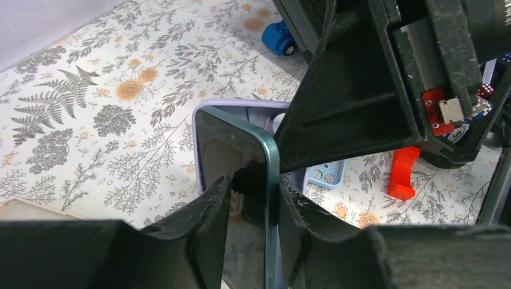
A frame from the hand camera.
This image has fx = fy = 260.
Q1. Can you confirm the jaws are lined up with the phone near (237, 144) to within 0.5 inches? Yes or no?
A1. no

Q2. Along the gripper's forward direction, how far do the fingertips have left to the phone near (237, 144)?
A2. 0.3 inches

